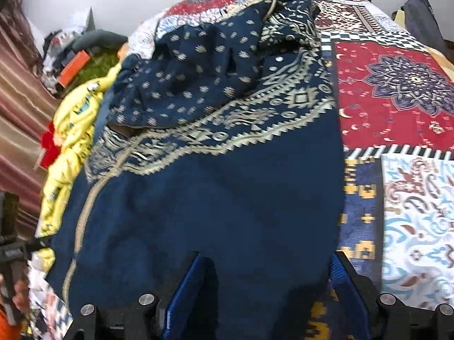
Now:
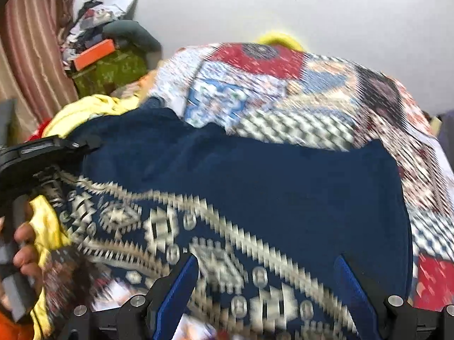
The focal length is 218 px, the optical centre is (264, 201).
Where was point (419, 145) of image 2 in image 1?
[346, 6]
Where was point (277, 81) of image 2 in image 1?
[218, 10]
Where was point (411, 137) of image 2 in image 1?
[336, 3]
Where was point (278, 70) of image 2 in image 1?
[218, 4]
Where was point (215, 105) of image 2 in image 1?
hidden
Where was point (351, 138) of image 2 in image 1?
hidden
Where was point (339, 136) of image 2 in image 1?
hidden
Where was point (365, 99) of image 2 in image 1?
out of view
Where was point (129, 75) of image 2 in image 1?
hidden
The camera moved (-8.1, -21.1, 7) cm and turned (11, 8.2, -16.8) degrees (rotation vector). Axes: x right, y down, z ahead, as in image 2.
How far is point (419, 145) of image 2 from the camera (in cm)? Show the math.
In image 1: (346, 6)
Lens distortion: too large to triangulate
Depth by eye: about 39.2 cm
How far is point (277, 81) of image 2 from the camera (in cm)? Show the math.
In image 1: (218, 10)
Lens distortion: too large to triangulate
Depth by eye: about 46.1 cm
